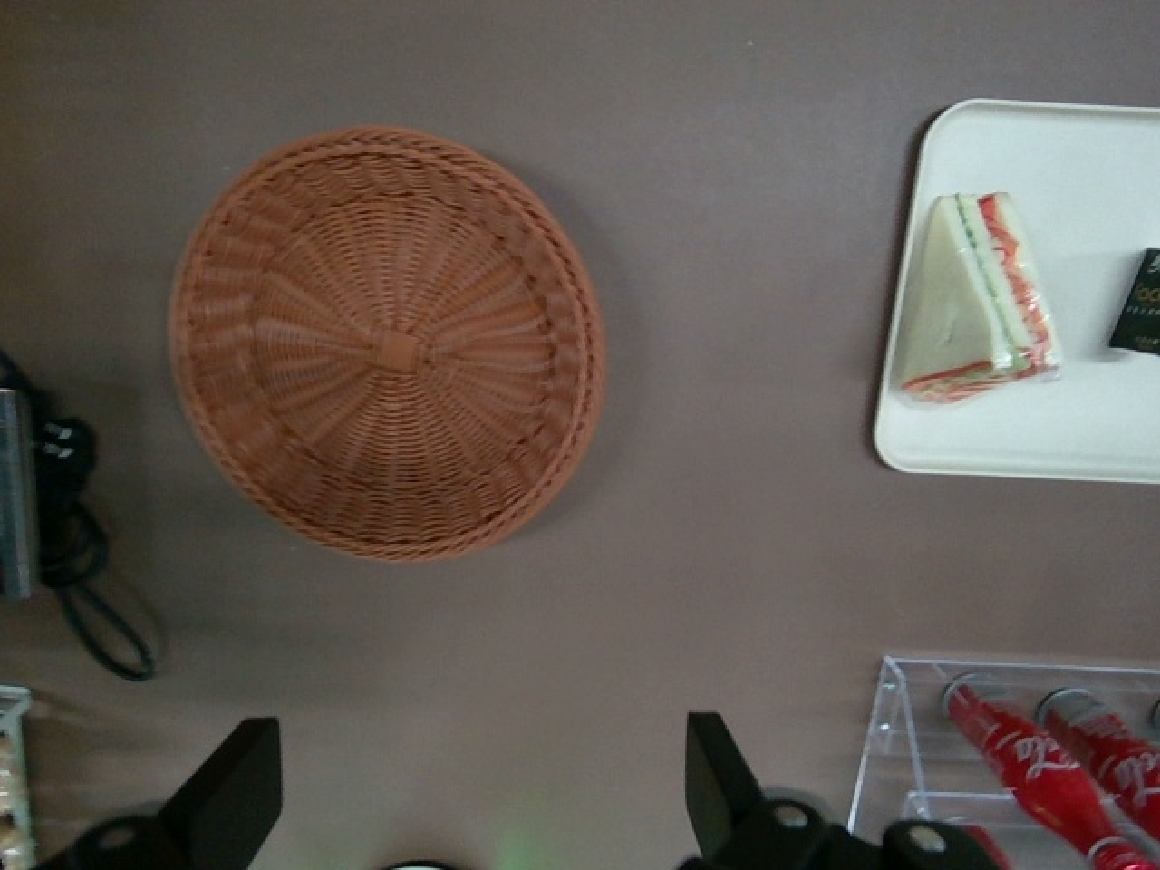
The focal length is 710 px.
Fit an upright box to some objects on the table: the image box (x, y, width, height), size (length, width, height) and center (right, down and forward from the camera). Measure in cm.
round wicker basket: [170, 127, 434, 435]; [28.5, 28.1, 5.3]; [-12.9, -5.8, 50.2] cm

